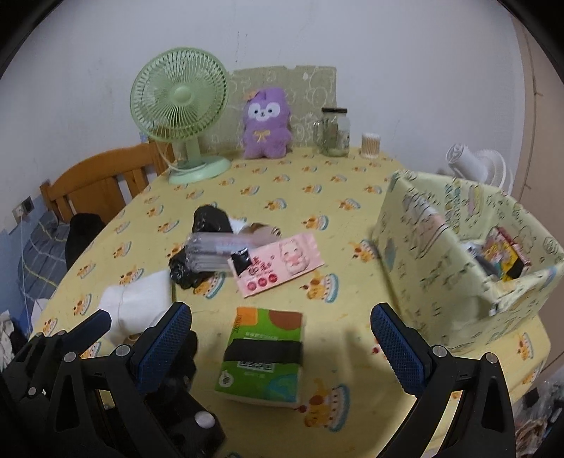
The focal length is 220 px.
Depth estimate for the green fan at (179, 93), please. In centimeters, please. 31.2 centimeters
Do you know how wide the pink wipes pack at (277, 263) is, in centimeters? 4.0 centimeters
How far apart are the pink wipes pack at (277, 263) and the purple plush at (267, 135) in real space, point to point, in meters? 0.444 meters
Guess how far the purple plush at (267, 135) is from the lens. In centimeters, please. 53.0 centimeters
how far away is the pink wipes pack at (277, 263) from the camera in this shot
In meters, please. 0.210 meters
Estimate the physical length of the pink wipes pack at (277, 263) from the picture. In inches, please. 3.6 inches
